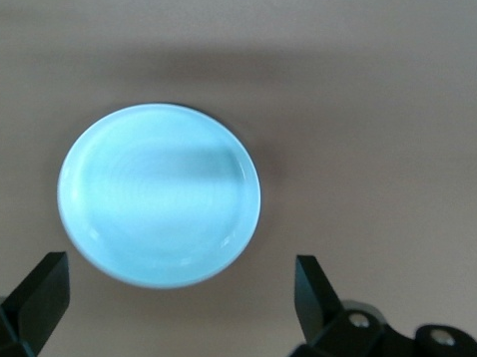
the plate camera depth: 35.9 centimeters
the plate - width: 18.4 centimeters
